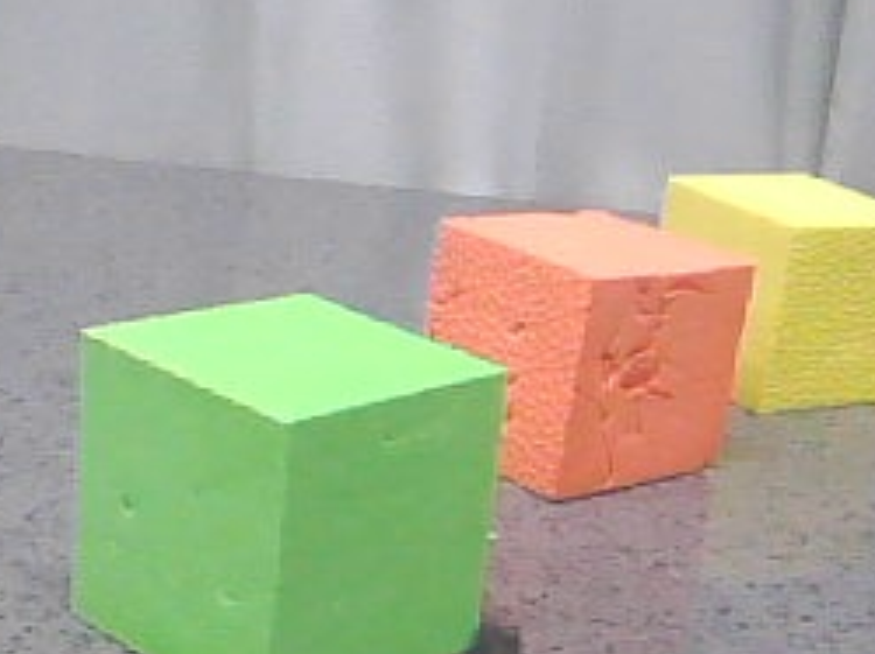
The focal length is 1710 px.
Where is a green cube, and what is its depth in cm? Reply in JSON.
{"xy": [285, 452], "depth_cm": 29.9}
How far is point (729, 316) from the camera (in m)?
0.457
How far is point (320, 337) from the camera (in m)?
0.346
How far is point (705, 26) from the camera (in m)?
0.760
